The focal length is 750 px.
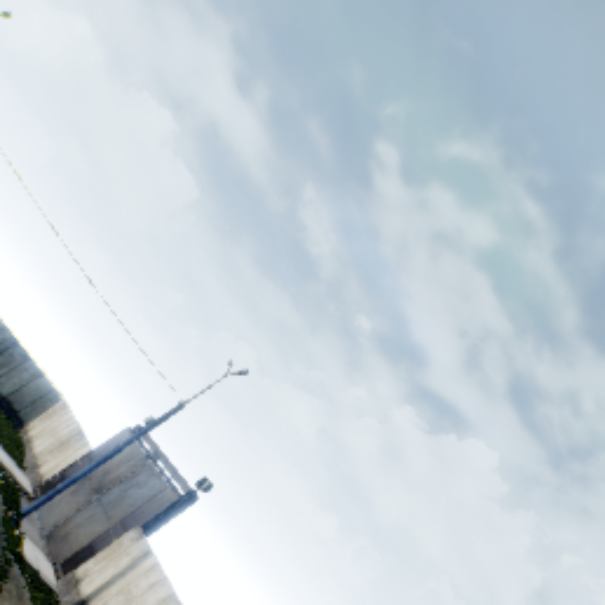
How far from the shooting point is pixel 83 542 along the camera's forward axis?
3126cm

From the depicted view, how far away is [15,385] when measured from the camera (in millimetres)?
49792

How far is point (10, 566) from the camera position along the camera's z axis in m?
22.2

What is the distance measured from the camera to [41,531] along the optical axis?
34.2 m

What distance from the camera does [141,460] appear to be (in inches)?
1413

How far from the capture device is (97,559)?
2897 centimetres

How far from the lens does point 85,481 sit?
37.0m

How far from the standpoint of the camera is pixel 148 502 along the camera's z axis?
31.3 metres

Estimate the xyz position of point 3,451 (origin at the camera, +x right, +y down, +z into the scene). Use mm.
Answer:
(-14961, 7966, 39301)

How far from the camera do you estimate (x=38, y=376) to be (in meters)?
50.3

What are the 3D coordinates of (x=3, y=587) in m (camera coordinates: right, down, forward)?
(-8.59, 8.46, 21.92)
